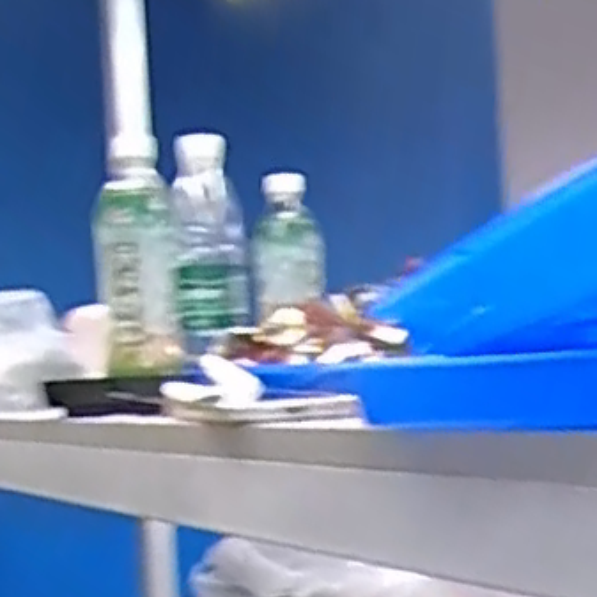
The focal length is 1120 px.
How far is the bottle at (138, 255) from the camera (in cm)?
88.3
